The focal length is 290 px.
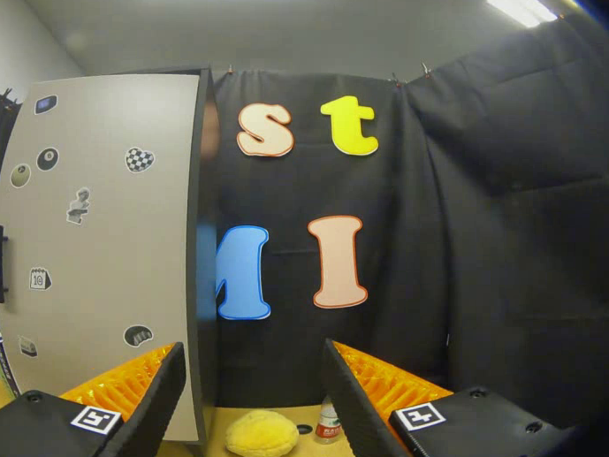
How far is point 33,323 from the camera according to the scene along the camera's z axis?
28.6cm

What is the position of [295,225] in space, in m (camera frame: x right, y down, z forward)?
(-0.023, -0.008, 0.773)

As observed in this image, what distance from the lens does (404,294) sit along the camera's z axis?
763mm

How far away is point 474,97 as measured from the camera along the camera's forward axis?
687 millimetres

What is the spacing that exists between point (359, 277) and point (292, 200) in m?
0.304

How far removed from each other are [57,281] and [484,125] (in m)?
1.043

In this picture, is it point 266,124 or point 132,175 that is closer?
point 132,175

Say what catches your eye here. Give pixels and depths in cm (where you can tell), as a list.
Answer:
- fluffy yellow shoe [261, 435]: 38.4 cm
- shoe cabinet [100, 255]: 31.9 cm
- red label [328, 422]

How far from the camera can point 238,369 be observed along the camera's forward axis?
69.9cm

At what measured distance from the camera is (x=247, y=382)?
701 mm

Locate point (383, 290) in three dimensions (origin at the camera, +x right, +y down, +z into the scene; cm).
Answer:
(22.6, 19.6, 78.1)

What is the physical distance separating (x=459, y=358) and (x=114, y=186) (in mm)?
894

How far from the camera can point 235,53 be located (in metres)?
1.217

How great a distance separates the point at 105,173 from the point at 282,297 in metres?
0.556

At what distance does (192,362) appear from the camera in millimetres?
328

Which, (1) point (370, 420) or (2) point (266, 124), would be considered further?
(2) point (266, 124)

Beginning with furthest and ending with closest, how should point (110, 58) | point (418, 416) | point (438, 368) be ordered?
point (110, 58), point (438, 368), point (418, 416)

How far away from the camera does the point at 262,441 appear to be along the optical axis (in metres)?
0.372
